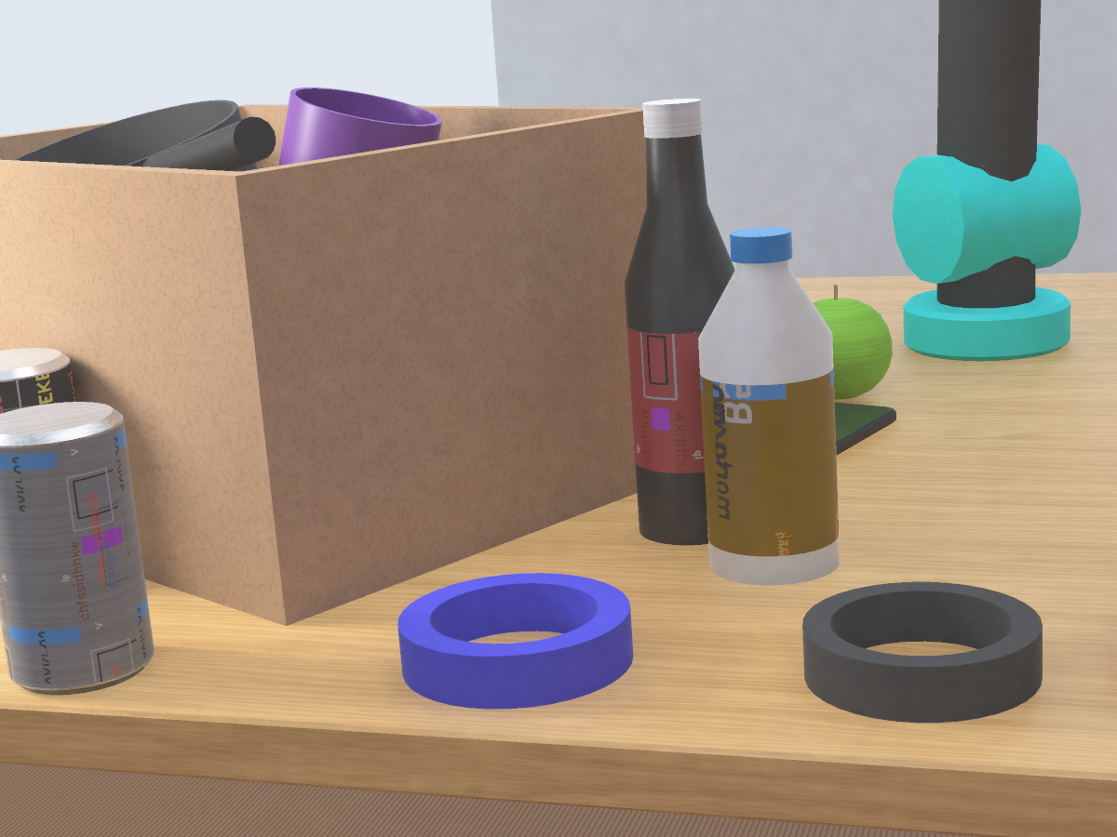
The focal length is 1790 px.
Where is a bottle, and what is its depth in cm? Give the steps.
Position in the image: (672, 324)
Endpoints: (653, 540), (697, 98)
Size in the image = sqrt((697 - 653)^2 + (540 - 98)^2) = 444 px
Actual size ≈ 23.5 cm
Depth = focal length * actual size / size in the image = 1790 * 23.5 / 444 = 94.7 cm
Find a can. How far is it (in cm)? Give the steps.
Position in the image: (70, 551)
Endpoints: (46, 405), (84, 692)
Size in the image = sqrt((84 - 46)^2 + (692 - 405)^2) = 290 px
Actual size ≈ 13.2 cm
Depth = focal length * actual size / size in the image = 1790 * 13.2 / 290 = 81.5 cm
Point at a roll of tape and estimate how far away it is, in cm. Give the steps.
Position in the image: (516, 664)
Endpoints: (400, 650), (631, 631)
Size in the image = sqrt((631 - 400)^2 + (650 - 631)^2) = 232 px
Actual size ≈ 10.1 cm
Depth = focal length * actual size / size in the image = 1790 * 10.1 / 232 = 77.9 cm
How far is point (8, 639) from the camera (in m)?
0.810
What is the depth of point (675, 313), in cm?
92.3
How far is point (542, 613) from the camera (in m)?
0.843
